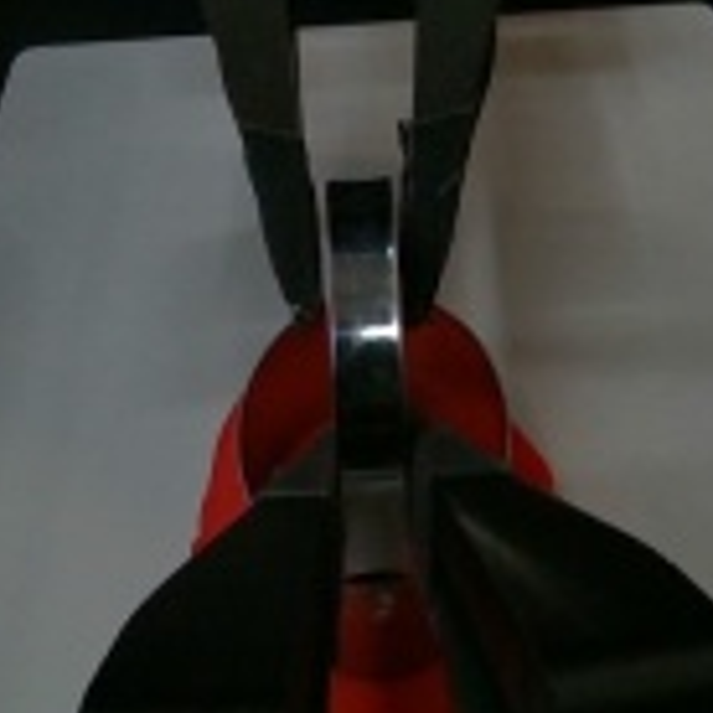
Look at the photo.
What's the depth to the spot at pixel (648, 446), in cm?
21.6 cm.
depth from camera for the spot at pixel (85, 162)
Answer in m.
0.288 m.
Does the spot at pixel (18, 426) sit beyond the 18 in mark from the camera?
No.
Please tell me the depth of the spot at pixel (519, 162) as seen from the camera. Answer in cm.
27.3 cm.
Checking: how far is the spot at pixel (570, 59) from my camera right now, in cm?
29.7 cm.
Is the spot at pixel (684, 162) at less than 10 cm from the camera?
No.
